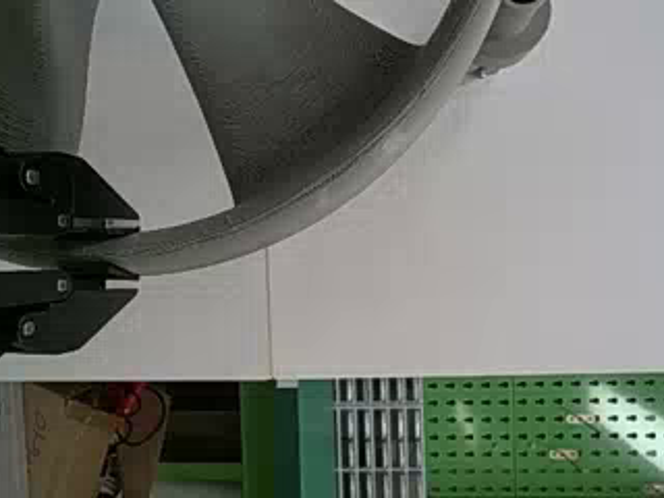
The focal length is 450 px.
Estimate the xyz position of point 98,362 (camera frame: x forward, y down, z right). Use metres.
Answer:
(0.427, 0.111, -0.228)

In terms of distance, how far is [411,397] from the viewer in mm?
1135

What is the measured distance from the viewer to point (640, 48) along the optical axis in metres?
0.410

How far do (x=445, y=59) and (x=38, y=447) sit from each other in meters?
0.915

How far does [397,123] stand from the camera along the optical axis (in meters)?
0.134

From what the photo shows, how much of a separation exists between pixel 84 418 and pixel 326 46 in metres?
0.818

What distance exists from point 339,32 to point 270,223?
0.248ft

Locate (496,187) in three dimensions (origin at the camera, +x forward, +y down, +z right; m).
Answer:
(0.414, -0.056, 0.150)

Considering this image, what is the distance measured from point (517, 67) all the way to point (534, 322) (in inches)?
9.20

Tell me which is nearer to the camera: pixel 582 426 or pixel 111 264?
pixel 111 264

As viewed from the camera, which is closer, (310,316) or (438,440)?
(310,316)

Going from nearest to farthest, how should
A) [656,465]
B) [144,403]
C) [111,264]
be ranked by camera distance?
[111,264] < [144,403] < [656,465]

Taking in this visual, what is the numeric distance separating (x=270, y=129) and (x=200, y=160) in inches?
11.41

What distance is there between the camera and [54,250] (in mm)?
137

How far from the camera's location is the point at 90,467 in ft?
2.434

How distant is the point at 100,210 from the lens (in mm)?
133

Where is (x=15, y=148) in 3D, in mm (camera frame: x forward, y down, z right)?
(158, -37, -115)

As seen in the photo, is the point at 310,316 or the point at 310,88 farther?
the point at 310,316

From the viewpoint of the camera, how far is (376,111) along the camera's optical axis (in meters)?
0.140

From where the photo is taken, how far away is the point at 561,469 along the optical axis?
49.33 inches

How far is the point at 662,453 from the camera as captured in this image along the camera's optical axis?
124.4cm

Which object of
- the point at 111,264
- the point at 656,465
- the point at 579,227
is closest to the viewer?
the point at 111,264

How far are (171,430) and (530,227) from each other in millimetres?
1261
